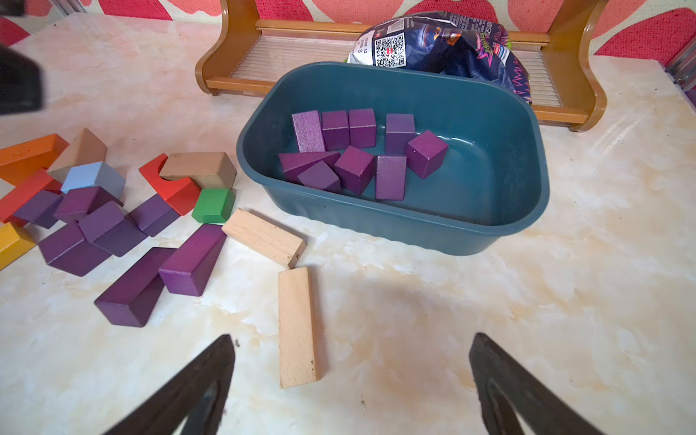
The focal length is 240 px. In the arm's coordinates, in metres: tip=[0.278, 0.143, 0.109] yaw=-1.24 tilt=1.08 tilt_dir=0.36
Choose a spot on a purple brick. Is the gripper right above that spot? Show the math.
Purple brick: at (127, 301)
Going straight down, the gripper lands at: (356, 369)
Offset right in the picture ≈ -0.173 m
Offset up in the picture ≈ 0.037 m
Picture right, in the arm's axes = (cos(yaw), sin(yaw)) = (cos(-1.24), sin(-1.24)) = (0.325, -0.946)
Picture up, in the arm's axes = (-sin(yaw), cos(yaw)) = (0.946, 0.325)
Move = offset right × picture right + offset up × picture up = -0.173 × (0.325, -0.946) + 0.037 × (0.946, 0.325) = (-0.021, 0.176) m
Target = tip + move = (0.278, 0.143) + (-0.021, 0.176) = (0.257, 0.319) m
Distance to move = √((-0.021)² + 0.176²) = 0.177 m
Lined up (within 0.02 m)? 0.177 ≥ 0.02, so no
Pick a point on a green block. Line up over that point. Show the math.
Green block: at (216, 200)
Going straight down, the gripper lands at: (356, 369)
Offset right in the picture ≈ -0.138 m
Offset up in the picture ≈ 0.131 m
Picture right, in the arm's axes = (cos(yaw), sin(yaw)) = (cos(-1.24), sin(-1.24)) = (0.325, -0.946)
Picture up, in the arm's axes = (-sin(yaw), cos(yaw)) = (0.946, 0.325)
Move = offset right × picture right + offset up × picture up = -0.138 × (0.325, -0.946) + 0.131 × (0.946, 0.325) = (0.079, 0.173) m
Target = tip + move = (0.278, 0.143) + (0.079, 0.173) = (0.357, 0.316) m
Distance to move = √(0.079² + 0.173²) = 0.190 m
Lined up to begin with (within 0.02 m)? 0.190 ≥ 0.02, so no
